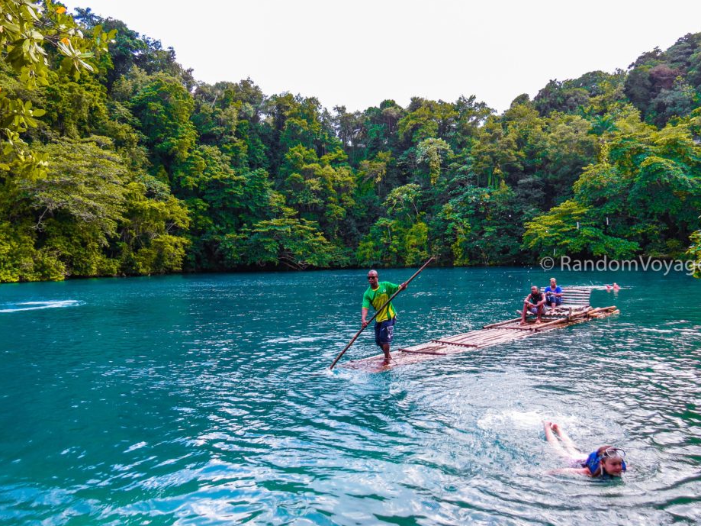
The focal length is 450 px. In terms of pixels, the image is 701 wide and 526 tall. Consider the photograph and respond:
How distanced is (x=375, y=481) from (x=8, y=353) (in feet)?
39.0

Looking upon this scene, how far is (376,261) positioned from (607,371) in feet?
153

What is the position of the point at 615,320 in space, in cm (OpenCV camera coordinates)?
(938, 203, 1607)

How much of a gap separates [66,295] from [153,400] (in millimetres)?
22711

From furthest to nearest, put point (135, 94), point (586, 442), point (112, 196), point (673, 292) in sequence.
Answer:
point (135, 94) → point (112, 196) → point (673, 292) → point (586, 442)

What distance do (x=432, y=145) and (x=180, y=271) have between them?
33129 millimetres

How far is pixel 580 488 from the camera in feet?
16.6

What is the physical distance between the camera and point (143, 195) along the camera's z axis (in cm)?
4355

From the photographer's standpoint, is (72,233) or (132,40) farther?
(132,40)

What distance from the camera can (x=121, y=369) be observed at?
10734 millimetres

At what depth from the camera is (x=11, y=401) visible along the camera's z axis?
27.7ft

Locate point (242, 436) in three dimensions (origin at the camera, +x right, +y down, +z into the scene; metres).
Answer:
(-1.60, 2.56, 6.70)

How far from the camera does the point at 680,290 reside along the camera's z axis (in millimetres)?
23245

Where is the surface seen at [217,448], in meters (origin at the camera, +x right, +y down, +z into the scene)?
(-1.84, 2.58, 6.29)

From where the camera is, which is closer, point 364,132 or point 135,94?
point 135,94

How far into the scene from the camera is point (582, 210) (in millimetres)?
40244

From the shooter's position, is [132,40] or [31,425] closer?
[31,425]

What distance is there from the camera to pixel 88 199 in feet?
118

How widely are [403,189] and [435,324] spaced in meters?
39.9

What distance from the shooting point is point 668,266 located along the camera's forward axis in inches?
1473

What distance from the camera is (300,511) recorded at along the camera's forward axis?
4.73 meters

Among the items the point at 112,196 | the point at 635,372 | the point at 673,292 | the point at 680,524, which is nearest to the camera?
the point at 680,524

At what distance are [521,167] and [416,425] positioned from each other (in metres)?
47.4
